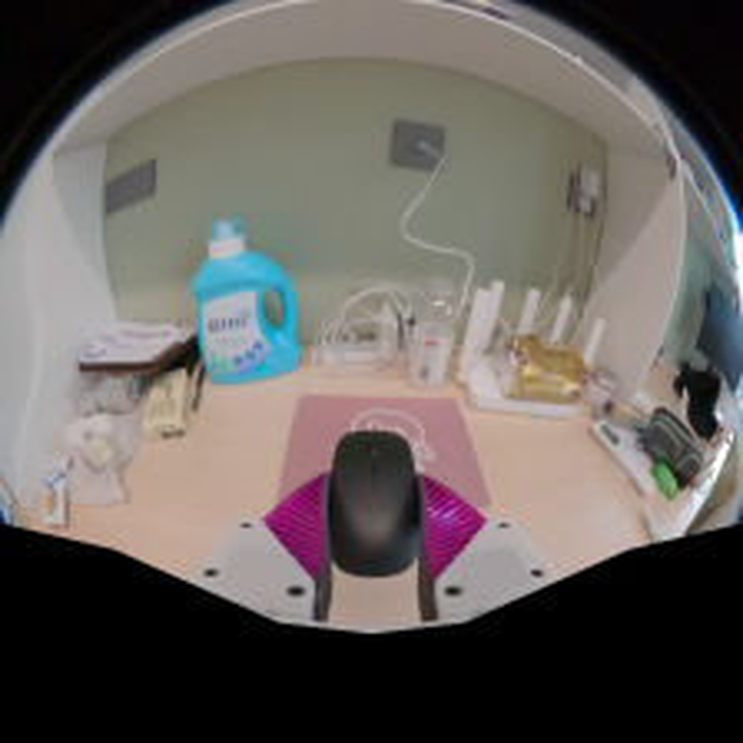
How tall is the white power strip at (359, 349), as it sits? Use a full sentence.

As it sits, the white power strip at (359, 349) is 2.7 cm tall.

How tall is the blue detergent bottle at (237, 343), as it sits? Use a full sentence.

In this pose, the height of the blue detergent bottle at (237, 343) is 26.1 cm.

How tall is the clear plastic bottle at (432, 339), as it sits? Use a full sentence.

In this pose, the height of the clear plastic bottle at (432, 339) is 17.6 cm.

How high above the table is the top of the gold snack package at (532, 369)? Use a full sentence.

The top of the gold snack package at (532, 369) is 11.4 cm above the table.

